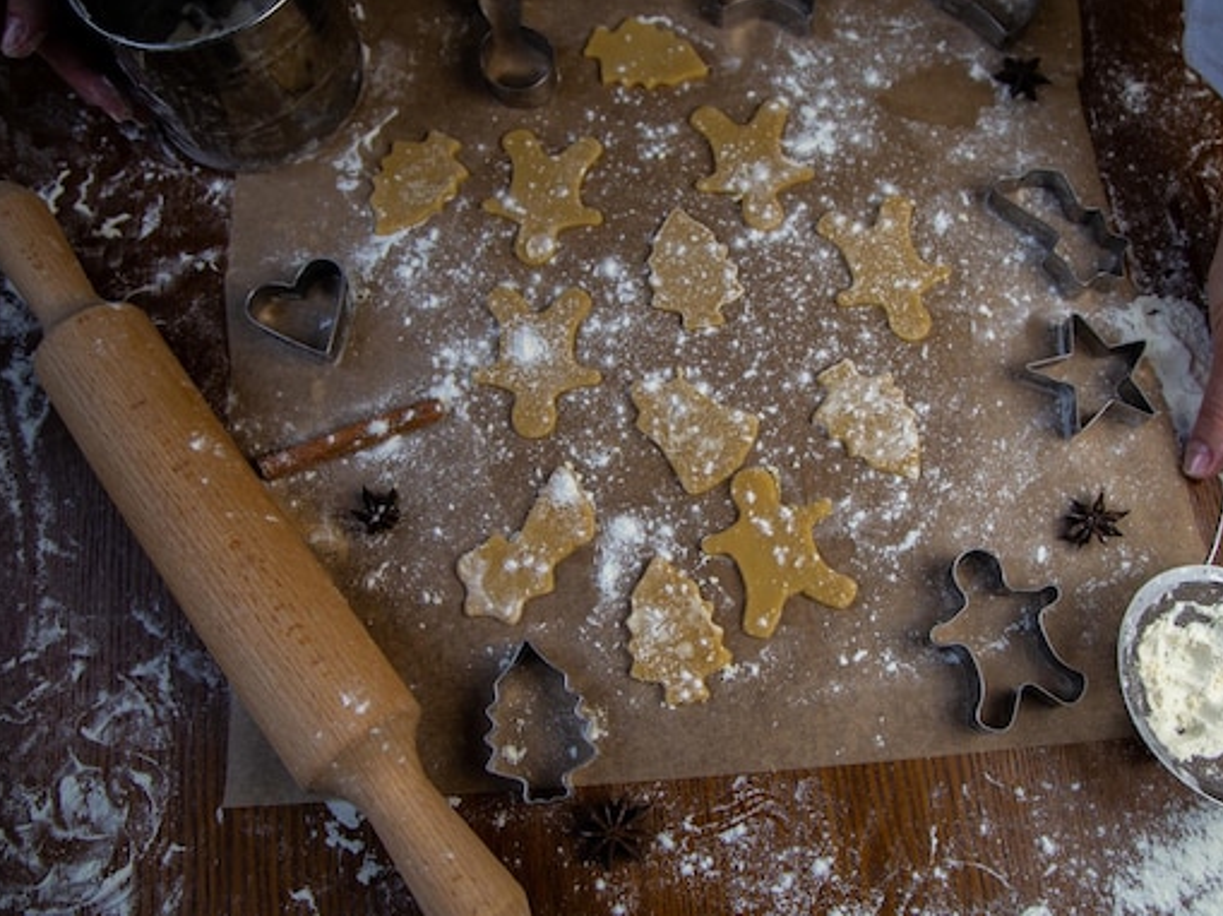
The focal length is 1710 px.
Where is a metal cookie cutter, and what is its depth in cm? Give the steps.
Pixel: (1005, 643)
Endpoints: (967, 551), (1012, 724)
Size in pixels = √((1012 − 967)² + (724 − 551)²) = 179 px
True size ≈ 7.2 cm
Distance = focal length × true size / size in pixels = 1710 × 7.2 / 179 = 68.8 cm
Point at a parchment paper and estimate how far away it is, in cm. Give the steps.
Pixel: (755, 361)
Endpoints: (229, 289), (1173, 462)
Size in pixels = √((1173 − 229)² + (462 − 289)²) = 960 px
True size ≈ 41.0 cm
Distance = focal length × true size / size in pixels = 1710 × 41.0 / 960 = 73.0 cm
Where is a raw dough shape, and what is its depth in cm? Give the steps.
Pixel: (777, 551)
Endpoints: (743, 472), (796, 595)
Size in pixels = √((796 − 743)² + (595 − 472)²) = 134 px
True size ≈ 5.4 cm
Distance = focal length × true size / size in pixels = 1710 × 5.4 / 134 = 68.9 cm
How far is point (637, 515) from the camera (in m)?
0.709
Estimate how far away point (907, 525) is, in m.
0.707
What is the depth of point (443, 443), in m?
0.720
